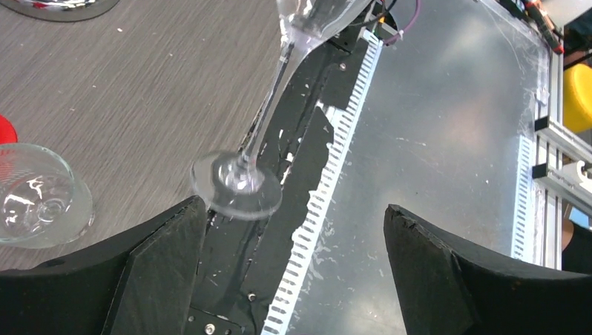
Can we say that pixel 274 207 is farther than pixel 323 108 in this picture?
No

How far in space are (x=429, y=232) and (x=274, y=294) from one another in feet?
0.983

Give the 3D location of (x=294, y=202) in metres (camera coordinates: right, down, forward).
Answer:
(-0.002, 0.044, 0.405)

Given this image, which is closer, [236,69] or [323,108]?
[236,69]

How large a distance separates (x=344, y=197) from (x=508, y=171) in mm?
357

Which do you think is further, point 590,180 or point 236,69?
point 590,180

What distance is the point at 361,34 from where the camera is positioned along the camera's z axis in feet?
1.753

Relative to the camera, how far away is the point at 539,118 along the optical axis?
2.178ft

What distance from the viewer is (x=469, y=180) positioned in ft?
1.746

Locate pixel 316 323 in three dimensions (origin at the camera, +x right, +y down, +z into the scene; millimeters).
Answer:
(24, 183, 374)

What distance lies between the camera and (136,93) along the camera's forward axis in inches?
14.68

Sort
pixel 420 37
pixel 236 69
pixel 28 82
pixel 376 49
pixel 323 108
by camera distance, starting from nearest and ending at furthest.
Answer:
pixel 28 82, pixel 236 69, pixel 323 108, pixel 376 49, pixel 420 37

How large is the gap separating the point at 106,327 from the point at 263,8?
1.594 ft

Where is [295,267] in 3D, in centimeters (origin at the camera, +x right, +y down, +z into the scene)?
(0.0, 12.0, 38.3)

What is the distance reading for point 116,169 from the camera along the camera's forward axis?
1.129ft

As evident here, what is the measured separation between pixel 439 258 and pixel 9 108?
41.1 cm

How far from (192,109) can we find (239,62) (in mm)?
96

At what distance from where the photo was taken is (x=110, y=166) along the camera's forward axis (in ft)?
1.124

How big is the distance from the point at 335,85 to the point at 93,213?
0.351 meters

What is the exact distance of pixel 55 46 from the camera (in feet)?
1.163

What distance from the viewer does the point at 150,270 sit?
9.3cm

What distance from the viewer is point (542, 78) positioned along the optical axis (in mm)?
707

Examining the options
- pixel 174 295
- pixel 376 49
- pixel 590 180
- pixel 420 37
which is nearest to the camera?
pixel 174 295
